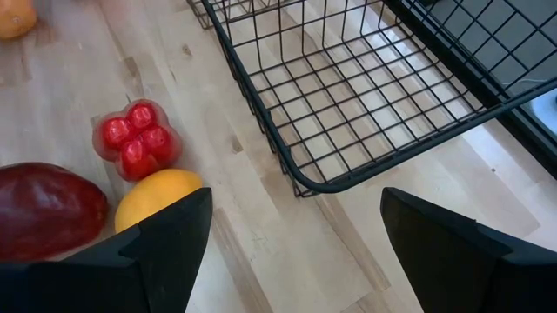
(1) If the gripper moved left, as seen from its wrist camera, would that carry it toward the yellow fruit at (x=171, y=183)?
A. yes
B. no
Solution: A
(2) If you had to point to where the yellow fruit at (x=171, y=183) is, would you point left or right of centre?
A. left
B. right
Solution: A
